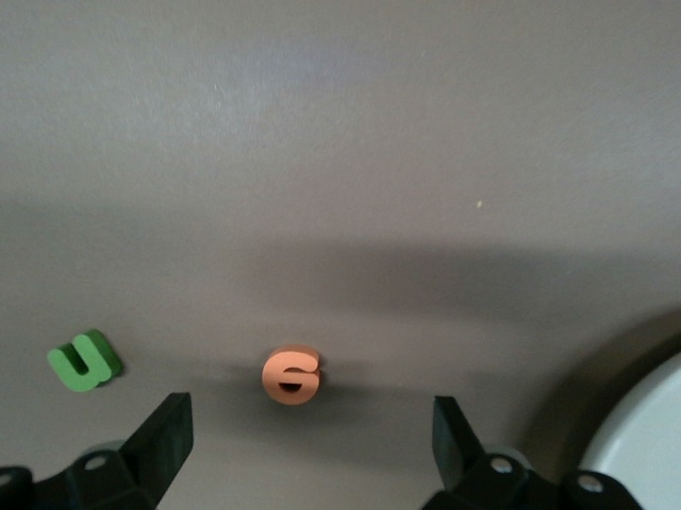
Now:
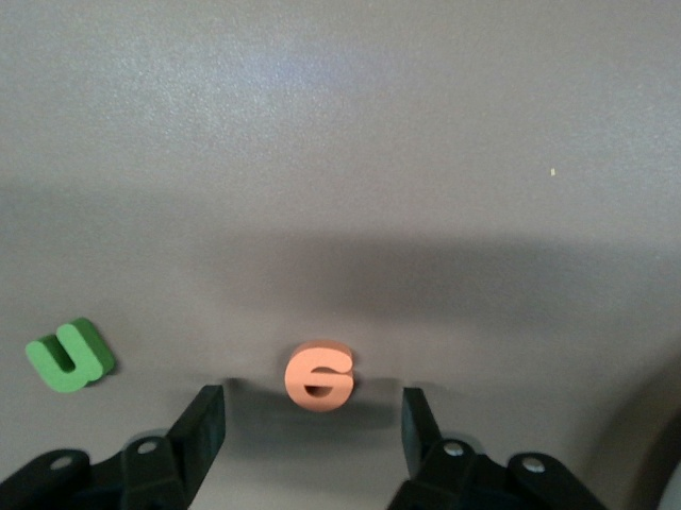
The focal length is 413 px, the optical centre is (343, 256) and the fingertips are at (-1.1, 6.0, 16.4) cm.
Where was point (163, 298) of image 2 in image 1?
[162, 310]
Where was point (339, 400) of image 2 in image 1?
[308, 394]
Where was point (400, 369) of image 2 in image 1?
[362, 365]
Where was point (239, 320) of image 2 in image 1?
[226, 327]
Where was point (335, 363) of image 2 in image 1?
[304, 364]
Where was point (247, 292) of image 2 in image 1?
[233, 303]
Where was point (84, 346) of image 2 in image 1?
[96, 353]
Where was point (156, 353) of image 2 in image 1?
[156, 357]
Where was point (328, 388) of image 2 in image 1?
[297, 385]
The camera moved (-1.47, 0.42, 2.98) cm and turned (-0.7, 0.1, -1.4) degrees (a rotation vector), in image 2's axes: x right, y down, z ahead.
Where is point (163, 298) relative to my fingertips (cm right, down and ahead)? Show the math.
In image 1: (162, 310)
Lens distortion: small
Corrected for the turn = (162, 310) rotated by (0.7, -0.1, 1.4) degrees = (160, 300)
Shift in x = 160 - 163 = -3 px, too small to triangulate
Depth ≈ 15.4 cm
Right of the camera = (x - centre x) × depth / focal length = (163 - 343) × 15.4 / 413 = -6.7 cm
Down from the camera = (y - centre y) × depth / focal length = (298 - 256) × 15.4 / 413 = 1.6 cm
Offset = (right, down, depth) - fingertips = (-6.7, 1.6, 15.4) - (-1.1, 6.0, 16.4) = (-5.6, -4.4, -1.0) cm
Is that point where the fingertips would close? no
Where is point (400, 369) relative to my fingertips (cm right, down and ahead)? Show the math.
In image 1: (362, 365)
Lens distortion: small
Corrected for the turn = (362, 365) rotated by (0.7, -0.1, 1.4) degrees = (359, 360)
Shift in x = 359 - 400 = -41 px
Pixels from centre = 359 - 343 = 16 px
Depth = (focal length × move right - pixels from centre × move ahead) / shift = (413 × (-1.47) - 16 × 2.98) / (-41) = (-607.11 - 47.68) / (-41) = -654.79 / (-41) = 16.0 cm
Right of the camera = (x - centre x) × depth / focal length = (400 - 343) × 16.0 / 413 = 2.2 cm
Down from the camera = (y - centre y) × depth / focal length = (369 - 256) × 16.0 / 413 = 4.4 cm
Offset = (right, down, depth) - fingertips = (2.2, 4.4, 16.0) - (-1.1, 6.0, 16.4) = (3.3, -1.6, -0.4) cm
Is that point where the fingertips would close? maybe
